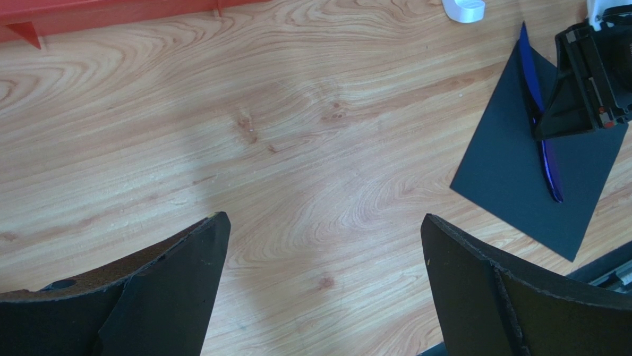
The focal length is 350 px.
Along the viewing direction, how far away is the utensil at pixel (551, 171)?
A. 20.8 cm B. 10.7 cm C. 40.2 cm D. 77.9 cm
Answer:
C. 40.2 cm
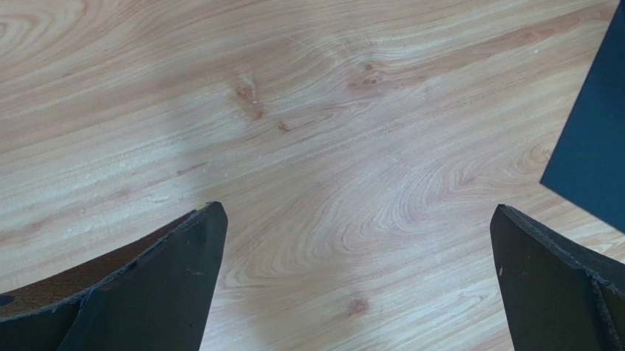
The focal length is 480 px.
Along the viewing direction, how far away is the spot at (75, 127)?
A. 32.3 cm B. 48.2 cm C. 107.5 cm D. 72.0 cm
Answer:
A. 32.3 cm
